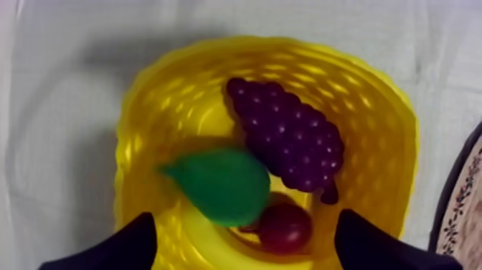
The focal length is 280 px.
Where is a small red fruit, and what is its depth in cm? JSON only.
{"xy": [285, 225], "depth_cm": 23.5}
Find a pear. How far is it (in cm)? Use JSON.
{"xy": [218, 186], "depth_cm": 21.0}
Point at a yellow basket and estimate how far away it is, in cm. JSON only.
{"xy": [372, 108], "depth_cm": 19.1}
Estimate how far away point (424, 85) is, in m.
0.254
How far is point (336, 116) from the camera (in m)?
0.232
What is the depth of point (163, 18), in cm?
27.0
